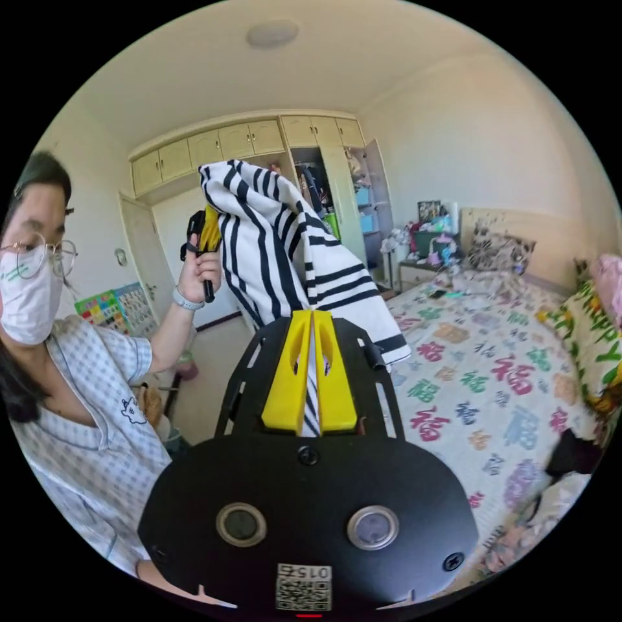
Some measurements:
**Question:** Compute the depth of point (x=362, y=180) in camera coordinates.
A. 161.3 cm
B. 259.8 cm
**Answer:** B.

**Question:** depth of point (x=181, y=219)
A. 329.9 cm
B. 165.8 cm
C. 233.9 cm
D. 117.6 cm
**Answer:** C.

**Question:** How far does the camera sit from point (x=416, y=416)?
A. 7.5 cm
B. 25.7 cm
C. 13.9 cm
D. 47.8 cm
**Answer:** D.

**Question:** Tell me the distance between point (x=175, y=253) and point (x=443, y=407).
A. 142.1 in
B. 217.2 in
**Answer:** A.

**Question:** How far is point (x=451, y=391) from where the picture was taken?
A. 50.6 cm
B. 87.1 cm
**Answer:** A.

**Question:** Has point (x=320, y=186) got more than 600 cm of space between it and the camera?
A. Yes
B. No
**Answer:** B.

